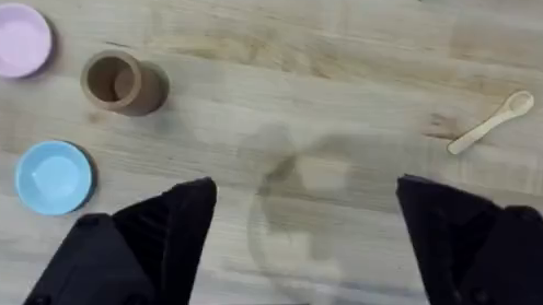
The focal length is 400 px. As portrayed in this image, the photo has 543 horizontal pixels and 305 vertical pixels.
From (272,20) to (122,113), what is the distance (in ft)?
0.616

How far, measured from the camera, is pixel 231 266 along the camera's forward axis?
1.446 feet

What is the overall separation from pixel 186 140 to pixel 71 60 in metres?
0.152

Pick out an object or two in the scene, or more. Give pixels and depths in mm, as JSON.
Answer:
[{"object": "brown container", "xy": [118, 80], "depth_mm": 437}, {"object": "wooden spoon", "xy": [493, 121], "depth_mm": 425}, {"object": "pink plate", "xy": [14, 40], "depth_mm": 455}, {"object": "light blue plate", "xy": [54, 177], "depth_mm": 449}]

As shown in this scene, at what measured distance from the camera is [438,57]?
0.434 metres

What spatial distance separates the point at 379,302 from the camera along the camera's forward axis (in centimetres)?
43.0

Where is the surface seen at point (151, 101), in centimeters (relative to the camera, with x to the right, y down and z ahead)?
(-12.3, -5.3, 42.6)

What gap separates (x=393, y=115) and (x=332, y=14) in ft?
0.429

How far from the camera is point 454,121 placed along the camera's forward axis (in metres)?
0.431

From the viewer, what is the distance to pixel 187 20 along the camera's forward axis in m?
0.450

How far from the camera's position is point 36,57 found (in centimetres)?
45.1

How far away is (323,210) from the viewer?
1.432ft

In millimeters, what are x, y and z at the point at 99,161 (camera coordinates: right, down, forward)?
(-186, 10, 451)

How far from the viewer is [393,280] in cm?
43.0

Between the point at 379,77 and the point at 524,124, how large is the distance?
17.2 centimetres
